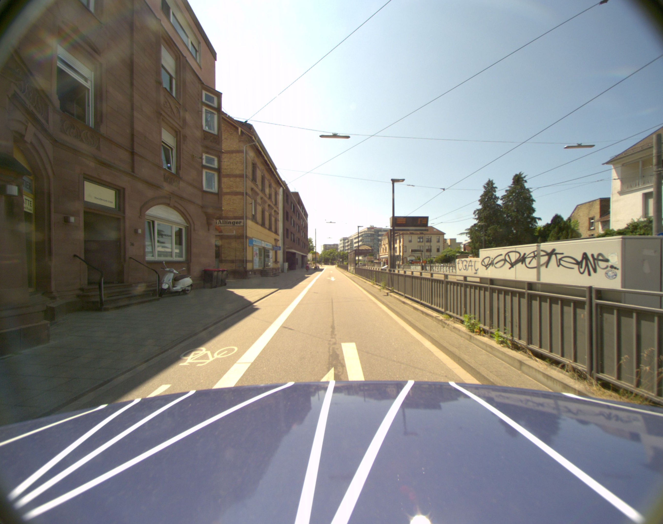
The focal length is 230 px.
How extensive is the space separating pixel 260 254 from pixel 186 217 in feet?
47.0

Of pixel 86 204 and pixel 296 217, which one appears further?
pixel 296 217

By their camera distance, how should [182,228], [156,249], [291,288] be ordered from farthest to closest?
1. [291,288]
2. [182,228]
3. [156,249]

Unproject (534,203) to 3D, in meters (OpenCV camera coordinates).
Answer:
(34.13, -10.28, 39.34)

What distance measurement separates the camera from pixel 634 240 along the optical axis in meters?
18.5

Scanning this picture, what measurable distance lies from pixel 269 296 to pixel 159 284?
4.41 m

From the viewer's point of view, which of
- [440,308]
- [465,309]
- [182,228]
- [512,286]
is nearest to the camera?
[512,286]

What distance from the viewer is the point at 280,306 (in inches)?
352

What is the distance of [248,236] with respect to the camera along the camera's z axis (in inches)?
807

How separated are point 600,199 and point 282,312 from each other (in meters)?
58.2

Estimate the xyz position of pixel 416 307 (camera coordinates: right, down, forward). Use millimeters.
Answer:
(2470, 1285, 6905)

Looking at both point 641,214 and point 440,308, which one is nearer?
point 440,308

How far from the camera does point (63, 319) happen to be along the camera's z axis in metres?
6.02

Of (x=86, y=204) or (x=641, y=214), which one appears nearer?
(x=86, y=204)

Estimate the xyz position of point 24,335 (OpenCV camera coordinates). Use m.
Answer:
(-5.09, 1.17, 3.84)

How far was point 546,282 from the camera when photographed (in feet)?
9.15

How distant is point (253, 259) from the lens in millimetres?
21684

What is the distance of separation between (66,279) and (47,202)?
80.2 inches

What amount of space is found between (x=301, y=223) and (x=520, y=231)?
43790mm

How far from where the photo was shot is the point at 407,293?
760 cm

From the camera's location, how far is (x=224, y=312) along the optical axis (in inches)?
304

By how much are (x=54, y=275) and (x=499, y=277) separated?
10068 mm

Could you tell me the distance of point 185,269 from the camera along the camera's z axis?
11.7 m
